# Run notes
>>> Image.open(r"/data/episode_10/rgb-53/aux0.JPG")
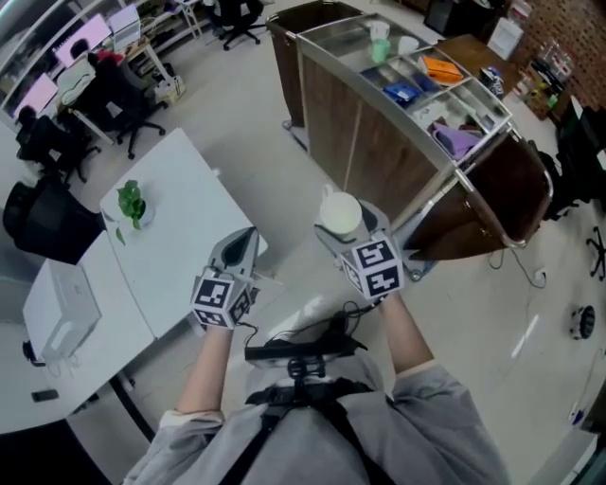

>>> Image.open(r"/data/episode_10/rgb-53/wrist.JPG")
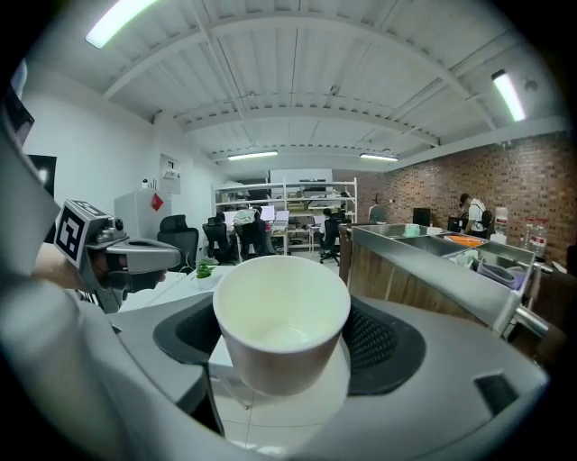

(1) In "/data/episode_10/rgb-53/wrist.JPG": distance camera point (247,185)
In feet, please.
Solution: 10.9 feet
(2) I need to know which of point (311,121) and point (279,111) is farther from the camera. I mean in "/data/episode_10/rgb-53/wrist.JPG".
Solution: point (311,121)
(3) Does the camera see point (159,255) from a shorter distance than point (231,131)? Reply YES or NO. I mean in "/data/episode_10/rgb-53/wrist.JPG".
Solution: YES
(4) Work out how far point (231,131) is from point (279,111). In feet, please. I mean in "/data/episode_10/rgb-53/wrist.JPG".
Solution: 3.9 feet
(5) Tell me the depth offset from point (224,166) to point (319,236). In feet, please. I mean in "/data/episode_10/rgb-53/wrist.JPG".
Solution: -2.7 feet
